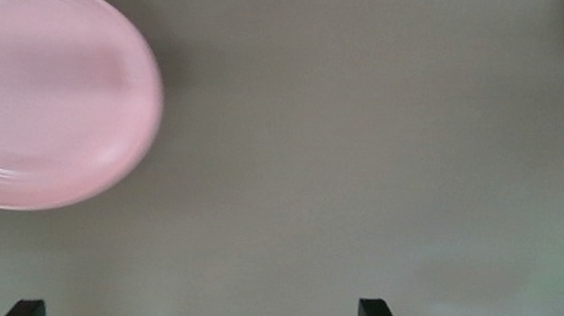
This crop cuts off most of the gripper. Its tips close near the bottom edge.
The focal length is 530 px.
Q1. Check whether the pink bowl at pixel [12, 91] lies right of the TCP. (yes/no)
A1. no

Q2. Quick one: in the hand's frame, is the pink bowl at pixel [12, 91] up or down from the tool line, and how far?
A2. 0.055 m up

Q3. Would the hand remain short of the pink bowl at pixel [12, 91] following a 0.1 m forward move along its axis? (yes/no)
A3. yes

